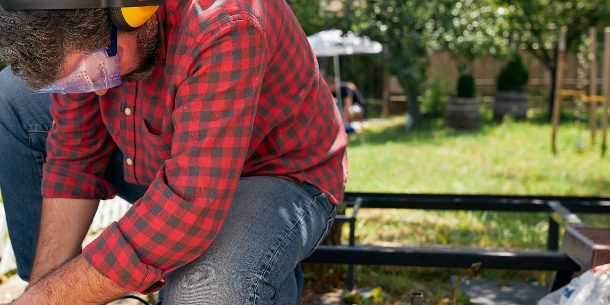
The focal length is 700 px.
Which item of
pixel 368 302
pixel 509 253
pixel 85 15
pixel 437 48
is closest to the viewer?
pixel 85 15

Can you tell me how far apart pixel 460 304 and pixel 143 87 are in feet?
7.03

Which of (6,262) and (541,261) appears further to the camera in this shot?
(6,262)

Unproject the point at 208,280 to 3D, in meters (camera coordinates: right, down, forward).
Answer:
(-0.23, 0.30, 1.63)

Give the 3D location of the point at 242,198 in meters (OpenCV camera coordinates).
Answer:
(-0.16, 0.12, 1.79)

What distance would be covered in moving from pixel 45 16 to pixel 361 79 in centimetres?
1845

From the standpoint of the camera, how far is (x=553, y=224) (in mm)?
3914

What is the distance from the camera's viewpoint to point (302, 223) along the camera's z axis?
1.84m

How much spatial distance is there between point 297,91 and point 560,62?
10858 mm

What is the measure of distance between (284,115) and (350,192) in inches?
96.5

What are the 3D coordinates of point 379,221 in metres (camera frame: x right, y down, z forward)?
(0.61, 0.57, 5.78)

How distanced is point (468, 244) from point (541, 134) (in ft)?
26.0

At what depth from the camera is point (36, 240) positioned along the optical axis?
2079mm

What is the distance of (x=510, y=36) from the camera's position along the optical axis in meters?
14.8

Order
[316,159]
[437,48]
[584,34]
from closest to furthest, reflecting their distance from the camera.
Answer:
1. [316,159]
2. [437,48]
3. [584,34]

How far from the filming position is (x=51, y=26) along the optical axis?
4.93 ft

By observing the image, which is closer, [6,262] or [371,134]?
[6,262]

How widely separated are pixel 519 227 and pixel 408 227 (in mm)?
828

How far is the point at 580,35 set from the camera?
16078 millimetres

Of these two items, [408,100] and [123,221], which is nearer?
[123,221]

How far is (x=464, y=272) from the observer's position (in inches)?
113

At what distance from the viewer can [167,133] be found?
1802 mm

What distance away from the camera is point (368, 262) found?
9.32 feet
